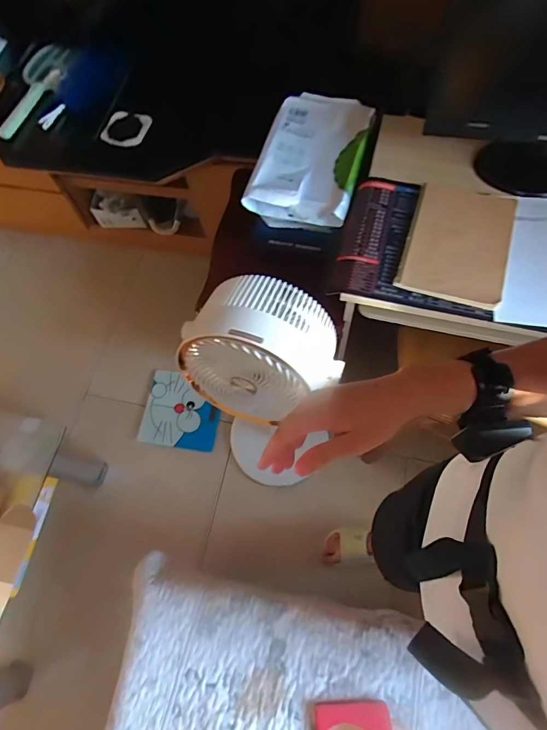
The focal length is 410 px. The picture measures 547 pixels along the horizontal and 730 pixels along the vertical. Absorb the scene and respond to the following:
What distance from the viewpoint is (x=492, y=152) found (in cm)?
79.9

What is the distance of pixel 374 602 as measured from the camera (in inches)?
45.26

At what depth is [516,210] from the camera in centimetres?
82.5

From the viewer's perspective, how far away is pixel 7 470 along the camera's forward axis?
101.9cm

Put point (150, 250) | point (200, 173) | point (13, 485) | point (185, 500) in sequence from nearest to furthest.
point (13, 485) < point (200, 173) < point (185, 500) < point (150, 250)

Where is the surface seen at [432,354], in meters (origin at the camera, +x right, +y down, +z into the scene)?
(0.359, -0.024, 0.933)

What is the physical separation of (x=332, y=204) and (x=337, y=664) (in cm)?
94.9

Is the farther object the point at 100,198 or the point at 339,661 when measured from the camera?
the point at 100,198

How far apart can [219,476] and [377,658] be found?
723mm

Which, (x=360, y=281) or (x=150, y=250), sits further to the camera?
(x=150, y=250)

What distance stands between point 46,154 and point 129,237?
37.2 cm

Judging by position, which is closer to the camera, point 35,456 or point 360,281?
point 360,281

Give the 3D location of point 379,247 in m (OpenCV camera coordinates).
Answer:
(0.208, -0.230, 0.806)

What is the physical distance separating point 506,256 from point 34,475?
1170 millimetres

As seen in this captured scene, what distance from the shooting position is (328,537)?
126.7 centimetres

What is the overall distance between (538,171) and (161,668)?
1.282 metres

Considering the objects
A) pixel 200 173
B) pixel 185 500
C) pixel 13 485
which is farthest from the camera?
pixel 185 500

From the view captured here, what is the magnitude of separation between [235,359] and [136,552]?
0.969 m

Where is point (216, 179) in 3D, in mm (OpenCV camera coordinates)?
(-172, -562, 1253)

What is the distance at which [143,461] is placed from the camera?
1.379 meters

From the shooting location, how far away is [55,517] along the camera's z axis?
128.1 cm

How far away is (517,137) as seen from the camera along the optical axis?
78.3 cm

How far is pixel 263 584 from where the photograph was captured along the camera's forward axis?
122.9 centimetres
